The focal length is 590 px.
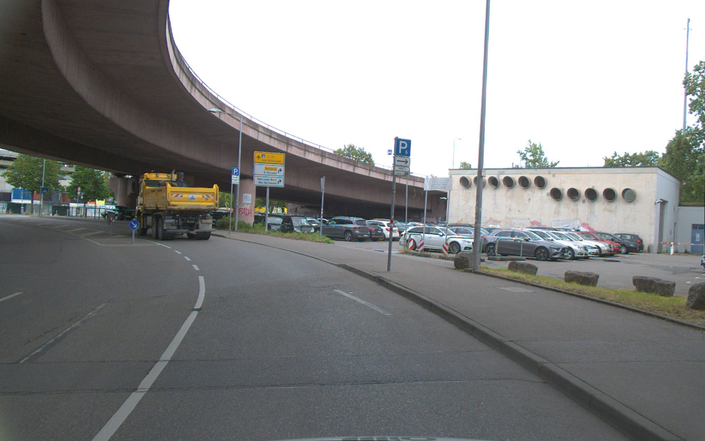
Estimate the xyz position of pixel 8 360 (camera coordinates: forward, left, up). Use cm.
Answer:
(644, 380, -149)

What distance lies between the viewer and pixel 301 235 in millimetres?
32645

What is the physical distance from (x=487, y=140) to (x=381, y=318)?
804 centimetres

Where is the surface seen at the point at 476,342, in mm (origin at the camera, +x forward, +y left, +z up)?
(7369, -1463, -1487)

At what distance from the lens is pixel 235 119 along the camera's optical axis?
44.2 metres

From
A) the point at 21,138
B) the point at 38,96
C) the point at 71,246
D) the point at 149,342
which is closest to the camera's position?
the point at 149,342

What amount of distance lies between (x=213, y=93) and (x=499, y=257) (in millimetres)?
22946

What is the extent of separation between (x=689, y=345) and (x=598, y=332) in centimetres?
101

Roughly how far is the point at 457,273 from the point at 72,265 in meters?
11.2

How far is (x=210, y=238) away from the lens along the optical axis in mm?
29956

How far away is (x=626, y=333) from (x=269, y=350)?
4.39 m

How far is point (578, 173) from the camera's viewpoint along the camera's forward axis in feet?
172

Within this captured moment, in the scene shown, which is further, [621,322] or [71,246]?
[71,246]

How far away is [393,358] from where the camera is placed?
652 centimetres

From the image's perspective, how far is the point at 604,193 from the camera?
5090 cm

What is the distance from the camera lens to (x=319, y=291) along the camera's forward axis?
40.0 feet

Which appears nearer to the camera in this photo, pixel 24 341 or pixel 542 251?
pixel 24 341

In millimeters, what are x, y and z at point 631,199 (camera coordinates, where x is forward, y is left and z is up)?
(49671, -22861, 1375)

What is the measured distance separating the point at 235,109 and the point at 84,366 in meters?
40.1

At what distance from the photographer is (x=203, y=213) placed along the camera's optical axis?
29.5 m

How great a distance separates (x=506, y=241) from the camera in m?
30.7

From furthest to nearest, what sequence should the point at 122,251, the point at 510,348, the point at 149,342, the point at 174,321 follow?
the point at 122,251 > the point at 174,321 > the point at 149,342 > the point at 510,348
